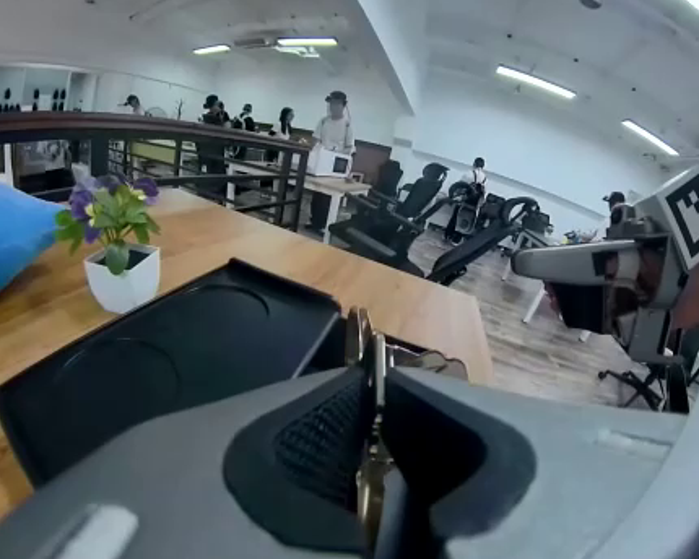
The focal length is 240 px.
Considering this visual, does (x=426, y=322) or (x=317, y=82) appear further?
(x=317, y=82)

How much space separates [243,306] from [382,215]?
5.002 feet

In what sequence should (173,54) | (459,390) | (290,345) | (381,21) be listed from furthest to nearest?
(173,54), (381,21), (290,345), (459,390)

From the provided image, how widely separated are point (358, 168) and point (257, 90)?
3.042 m

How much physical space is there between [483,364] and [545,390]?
157.1 centimetres

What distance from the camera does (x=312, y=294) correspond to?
9.68 inches

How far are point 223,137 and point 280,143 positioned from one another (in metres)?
0.422

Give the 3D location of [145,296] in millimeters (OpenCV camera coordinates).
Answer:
(-243, 27, 251)

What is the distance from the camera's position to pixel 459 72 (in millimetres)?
3198

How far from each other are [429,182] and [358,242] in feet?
4.021

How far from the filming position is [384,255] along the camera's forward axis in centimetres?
99.7

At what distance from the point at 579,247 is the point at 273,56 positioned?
647.7 centimetres

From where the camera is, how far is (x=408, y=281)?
51.8cm

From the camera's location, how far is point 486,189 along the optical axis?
3.880m

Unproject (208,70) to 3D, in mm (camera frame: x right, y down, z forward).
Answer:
(-3631, -5029, 4361)

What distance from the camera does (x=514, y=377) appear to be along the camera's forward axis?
1.391 m

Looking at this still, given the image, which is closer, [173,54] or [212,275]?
[212,275]

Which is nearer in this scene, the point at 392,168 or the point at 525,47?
the point at 525,47

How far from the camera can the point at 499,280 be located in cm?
290.9

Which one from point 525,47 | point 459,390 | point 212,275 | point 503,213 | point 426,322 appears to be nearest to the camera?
point 459,390

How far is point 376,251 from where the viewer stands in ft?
3.294

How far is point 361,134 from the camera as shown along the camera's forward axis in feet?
14.098

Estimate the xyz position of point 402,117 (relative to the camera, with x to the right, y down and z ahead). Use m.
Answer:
(0.976, -3.039, 3.941)
